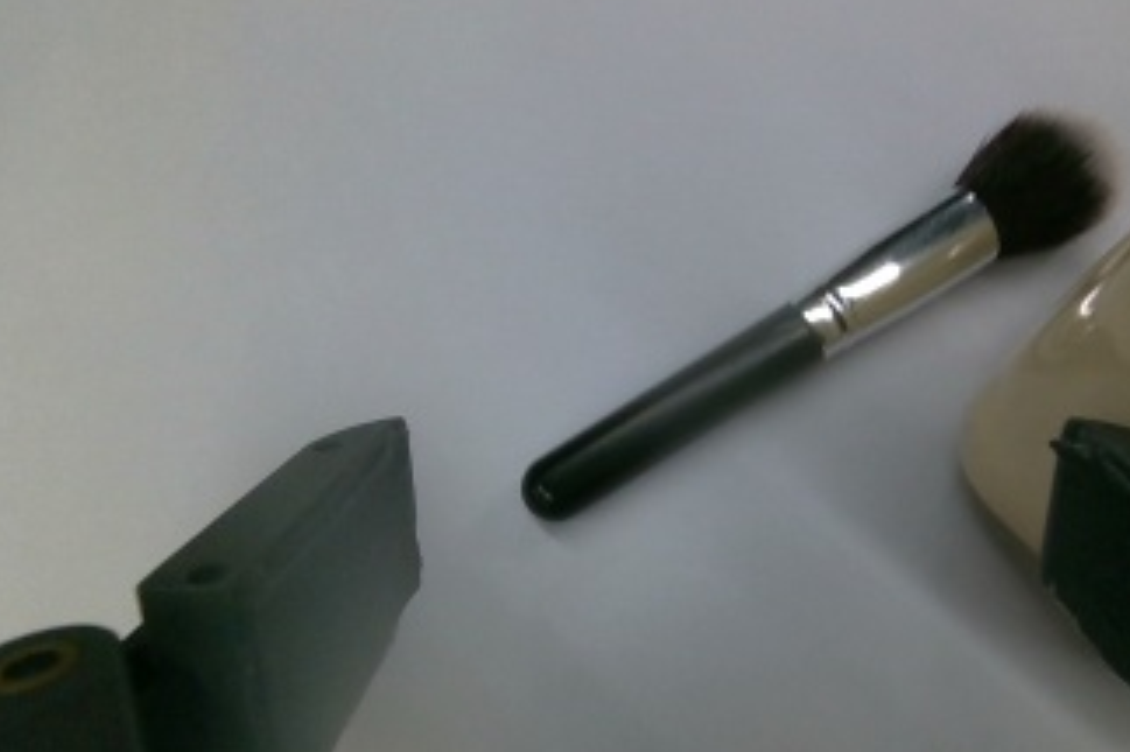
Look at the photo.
Splitting the image down the middle and listing items per half, on which half's list, right or left, does the black handle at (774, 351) appear? Right
Is the pixel column number of the black handle higher than that of the image's centre column? Yes
